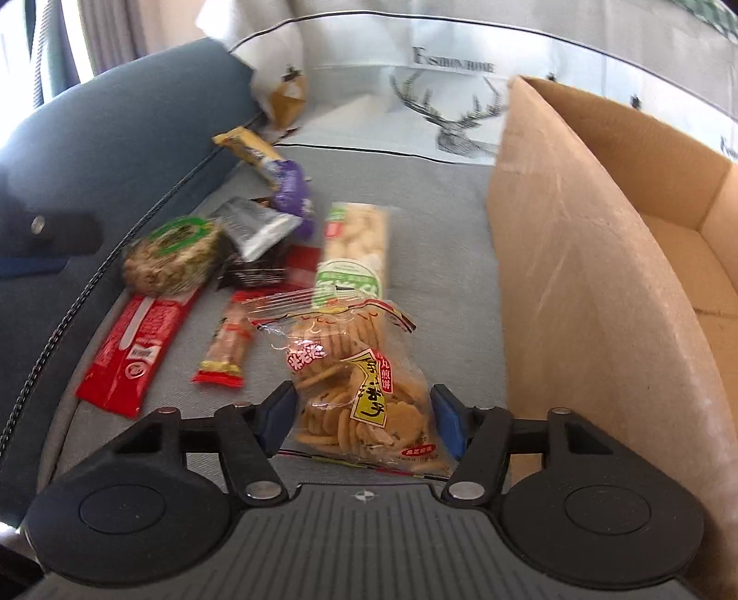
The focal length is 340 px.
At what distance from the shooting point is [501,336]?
0.670ft

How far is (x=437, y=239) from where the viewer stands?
26.5 cm

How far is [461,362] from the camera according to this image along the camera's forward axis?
0.193 m

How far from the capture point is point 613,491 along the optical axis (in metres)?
0.047

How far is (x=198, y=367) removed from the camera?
0.623ft

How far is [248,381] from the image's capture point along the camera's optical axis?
0.185 m

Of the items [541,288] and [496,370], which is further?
[496,370]

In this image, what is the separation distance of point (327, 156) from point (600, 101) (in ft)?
0.947

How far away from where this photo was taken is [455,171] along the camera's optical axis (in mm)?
340

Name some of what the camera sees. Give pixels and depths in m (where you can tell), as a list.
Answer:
- open cardboard box (577, 277)
- green-and-white cracker pack (355, 254): 0.195 m

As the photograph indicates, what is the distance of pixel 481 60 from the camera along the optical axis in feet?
1.312

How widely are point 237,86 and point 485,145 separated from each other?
32.7 cm

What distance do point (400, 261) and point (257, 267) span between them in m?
0.101

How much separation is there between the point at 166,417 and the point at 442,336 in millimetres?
161

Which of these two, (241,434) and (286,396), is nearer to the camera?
(241,434)

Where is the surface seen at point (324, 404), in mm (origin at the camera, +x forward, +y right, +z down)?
(115, -14, 33)

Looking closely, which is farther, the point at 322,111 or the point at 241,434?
the point at 322,111

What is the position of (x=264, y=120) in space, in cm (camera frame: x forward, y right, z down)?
(43.9, -14.9, -27.9)
